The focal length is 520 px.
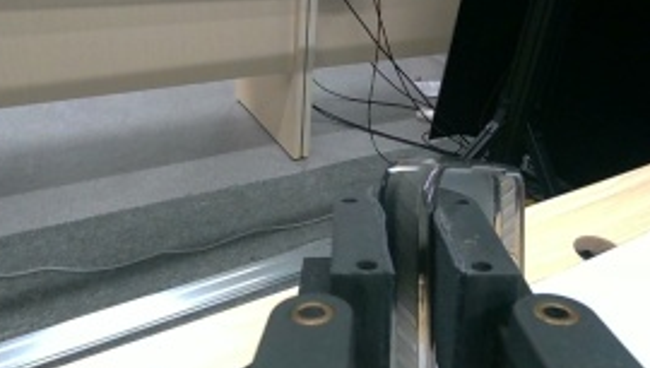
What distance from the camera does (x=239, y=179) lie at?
1717mm

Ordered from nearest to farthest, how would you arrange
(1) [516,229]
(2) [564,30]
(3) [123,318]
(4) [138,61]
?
(1) [516,229], (3) [123,318], (2) [564,30], (4) [138,61]

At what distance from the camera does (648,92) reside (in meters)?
1.148

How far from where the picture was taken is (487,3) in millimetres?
1350

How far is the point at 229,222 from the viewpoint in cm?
153.5

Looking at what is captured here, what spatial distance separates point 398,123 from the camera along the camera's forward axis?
81.54 inches

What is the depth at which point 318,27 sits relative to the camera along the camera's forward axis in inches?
62.72

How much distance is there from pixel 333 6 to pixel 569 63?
69.1cm

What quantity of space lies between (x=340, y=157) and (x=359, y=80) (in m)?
0.633

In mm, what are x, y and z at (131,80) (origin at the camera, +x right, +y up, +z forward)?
(-524, 281, 1461)

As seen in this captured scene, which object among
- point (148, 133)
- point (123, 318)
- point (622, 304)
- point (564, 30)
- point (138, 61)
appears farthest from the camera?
point (148, 133)

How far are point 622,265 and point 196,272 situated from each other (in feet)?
3.660

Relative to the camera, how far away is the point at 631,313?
0.383 metres

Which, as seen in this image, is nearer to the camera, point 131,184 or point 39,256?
point 39,256

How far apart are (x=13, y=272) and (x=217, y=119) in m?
0.931

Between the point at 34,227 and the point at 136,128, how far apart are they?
0.591 meters

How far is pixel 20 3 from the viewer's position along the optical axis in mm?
1257

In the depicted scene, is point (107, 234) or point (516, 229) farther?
point (107, 234)

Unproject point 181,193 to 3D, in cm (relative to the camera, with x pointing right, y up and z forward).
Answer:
(-43.7, -3.0, 163.6)

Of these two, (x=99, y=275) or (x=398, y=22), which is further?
(x=398, y=22)

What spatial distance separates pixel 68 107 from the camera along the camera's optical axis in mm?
2083

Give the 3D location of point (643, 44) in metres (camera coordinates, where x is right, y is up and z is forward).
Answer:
(0.719, 0.315, 1.134)

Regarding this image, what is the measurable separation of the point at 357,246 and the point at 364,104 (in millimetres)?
2151
